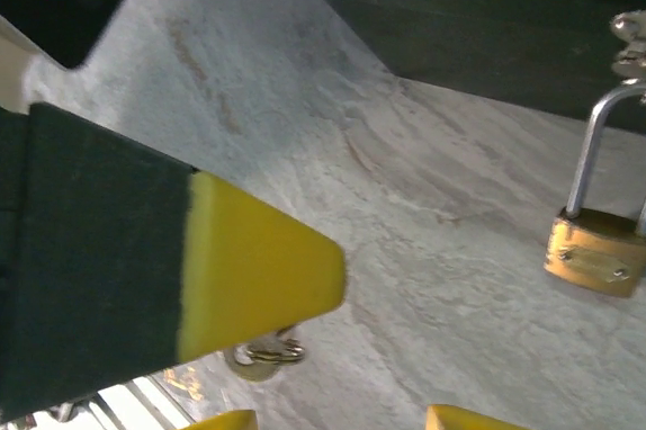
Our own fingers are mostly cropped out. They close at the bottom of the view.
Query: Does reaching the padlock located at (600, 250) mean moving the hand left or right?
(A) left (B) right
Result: (B) right
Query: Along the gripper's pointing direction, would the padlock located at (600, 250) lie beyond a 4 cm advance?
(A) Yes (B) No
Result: (A) Yes
